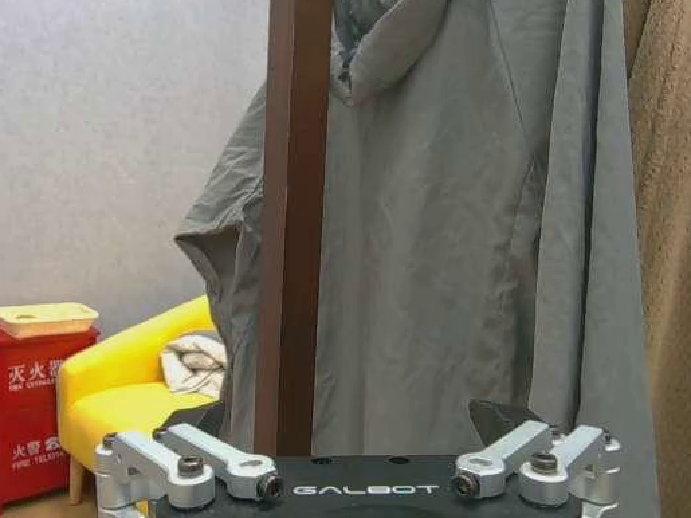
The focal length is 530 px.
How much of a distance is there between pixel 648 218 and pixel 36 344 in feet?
5.941

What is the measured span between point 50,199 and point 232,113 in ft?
2.910

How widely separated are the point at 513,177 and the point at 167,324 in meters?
1.741

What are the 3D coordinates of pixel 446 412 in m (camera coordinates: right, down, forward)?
(0.069, 0.106, 0.363)

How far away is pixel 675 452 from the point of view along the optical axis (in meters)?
0.321

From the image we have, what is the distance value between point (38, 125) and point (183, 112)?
0.587 metres

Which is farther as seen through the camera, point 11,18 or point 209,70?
point 209,70

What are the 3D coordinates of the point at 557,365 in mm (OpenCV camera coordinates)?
(121, 62, 305)

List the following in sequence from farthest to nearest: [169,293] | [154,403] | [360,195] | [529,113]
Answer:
[169,293] → [154,403] → [360,195] → [529,113]

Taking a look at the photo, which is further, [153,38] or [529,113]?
[153,38]

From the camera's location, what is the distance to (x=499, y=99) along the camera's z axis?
344 millimetres

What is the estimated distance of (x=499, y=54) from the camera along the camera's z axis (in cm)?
34.2

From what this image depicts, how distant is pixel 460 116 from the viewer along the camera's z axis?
0.367m

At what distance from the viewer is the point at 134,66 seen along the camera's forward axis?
2.055 metres

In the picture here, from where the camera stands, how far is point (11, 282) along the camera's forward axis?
70.47 inches

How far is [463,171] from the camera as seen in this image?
365 mm

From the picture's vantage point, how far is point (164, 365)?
178.7 cm

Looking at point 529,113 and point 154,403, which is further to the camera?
point 154,403

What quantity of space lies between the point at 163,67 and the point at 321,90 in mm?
2037

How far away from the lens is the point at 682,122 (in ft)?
1.074

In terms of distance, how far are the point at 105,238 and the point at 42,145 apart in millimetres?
396

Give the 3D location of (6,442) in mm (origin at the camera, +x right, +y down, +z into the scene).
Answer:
(-1092, 588, 1610)

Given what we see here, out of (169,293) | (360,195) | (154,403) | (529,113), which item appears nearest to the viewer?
(529,113)
